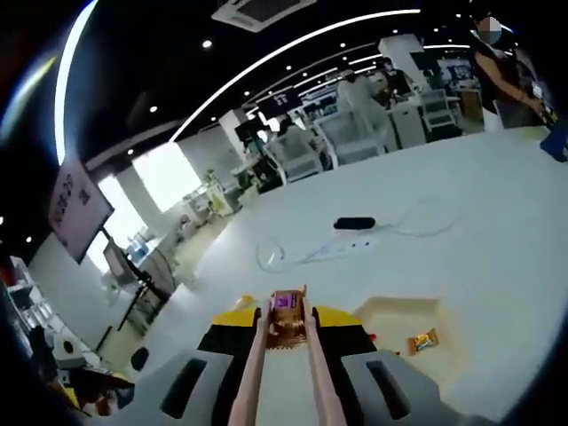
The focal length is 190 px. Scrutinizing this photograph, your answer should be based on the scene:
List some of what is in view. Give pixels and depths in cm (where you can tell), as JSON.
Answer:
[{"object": "white table", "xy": [497, 213]}, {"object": "orange-wrapped snack", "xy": [422, 341], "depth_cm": 16.8}]

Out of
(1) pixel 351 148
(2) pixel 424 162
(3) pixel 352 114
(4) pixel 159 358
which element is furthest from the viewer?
(1) pixel 351 148

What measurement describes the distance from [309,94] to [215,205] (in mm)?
4417

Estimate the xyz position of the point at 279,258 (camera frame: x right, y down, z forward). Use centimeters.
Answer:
(-2.3, 11.0, 52.7)

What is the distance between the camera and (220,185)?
3.584 metres

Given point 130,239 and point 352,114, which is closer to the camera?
point 352,114

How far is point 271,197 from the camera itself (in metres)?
1.034

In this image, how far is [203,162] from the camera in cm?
523.0

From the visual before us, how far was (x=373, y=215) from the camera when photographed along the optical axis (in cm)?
48.1

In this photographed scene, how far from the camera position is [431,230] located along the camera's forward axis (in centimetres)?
32.7

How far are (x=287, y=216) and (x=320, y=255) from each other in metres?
0.298

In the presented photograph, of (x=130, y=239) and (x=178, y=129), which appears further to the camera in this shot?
(x=178, y=129)

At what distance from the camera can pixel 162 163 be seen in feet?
13.702

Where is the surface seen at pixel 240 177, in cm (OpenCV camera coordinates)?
(-94.7, -87.6, 371.3)

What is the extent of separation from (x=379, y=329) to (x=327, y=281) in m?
0.162

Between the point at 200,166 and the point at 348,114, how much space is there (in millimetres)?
5003

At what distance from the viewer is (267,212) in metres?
0.868

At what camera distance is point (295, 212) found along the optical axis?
728mm
